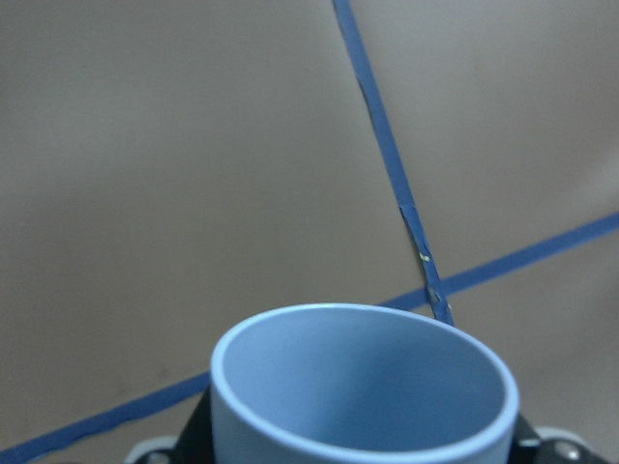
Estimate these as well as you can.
> What distance lies between the cup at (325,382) and the tips of the gripper? Report lengths in centimeters. Tell me briefly.
Roughly 1.8 cm.
